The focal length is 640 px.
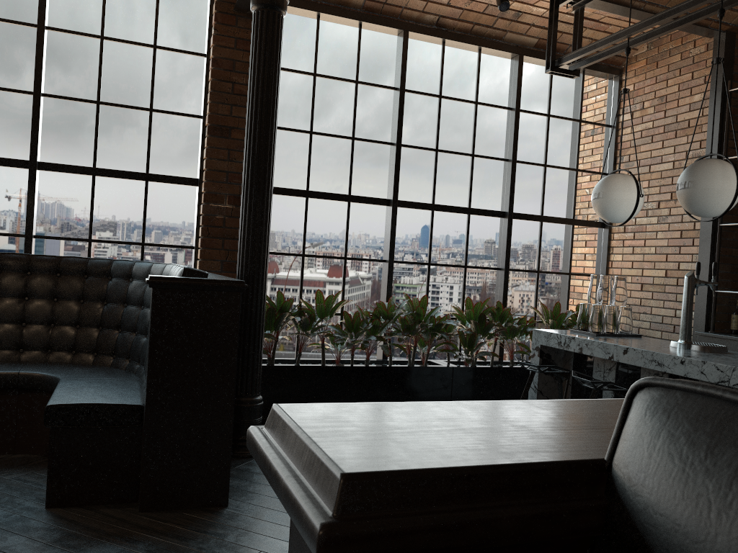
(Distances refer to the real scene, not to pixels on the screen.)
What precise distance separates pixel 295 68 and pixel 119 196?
183 centimetres

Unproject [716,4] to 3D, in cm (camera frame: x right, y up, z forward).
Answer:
(207, 162, 380)

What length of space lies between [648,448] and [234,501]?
3.29 meters

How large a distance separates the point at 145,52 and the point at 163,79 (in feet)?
0.81

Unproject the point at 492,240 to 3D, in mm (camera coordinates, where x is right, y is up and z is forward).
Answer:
(1212, 350, 6265)

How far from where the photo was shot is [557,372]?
4.02 meters

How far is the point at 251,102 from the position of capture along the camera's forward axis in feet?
13.5

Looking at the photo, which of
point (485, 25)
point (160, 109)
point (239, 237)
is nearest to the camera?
point (239, 237)

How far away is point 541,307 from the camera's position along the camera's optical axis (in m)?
6.18

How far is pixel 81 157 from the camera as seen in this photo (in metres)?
4.94

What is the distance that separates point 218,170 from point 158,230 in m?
0.69

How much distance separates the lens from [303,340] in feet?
18.4

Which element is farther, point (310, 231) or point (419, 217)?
point (419, 217)

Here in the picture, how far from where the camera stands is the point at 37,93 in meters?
4.75

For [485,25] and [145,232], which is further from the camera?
[485,25]

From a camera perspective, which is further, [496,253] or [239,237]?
[496,253]

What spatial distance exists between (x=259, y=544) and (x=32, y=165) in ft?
11.3

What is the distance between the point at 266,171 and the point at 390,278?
2.01m

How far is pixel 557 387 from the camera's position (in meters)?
4.58

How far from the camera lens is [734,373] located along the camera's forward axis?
121 inches

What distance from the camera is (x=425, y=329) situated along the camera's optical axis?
5.51 metres

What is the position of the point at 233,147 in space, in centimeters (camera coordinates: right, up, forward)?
(-109, 104, 515)

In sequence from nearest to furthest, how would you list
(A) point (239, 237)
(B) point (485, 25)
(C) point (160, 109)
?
(A) point (239, 237)
(C) point (160, 109)
(B) point (485, 25)
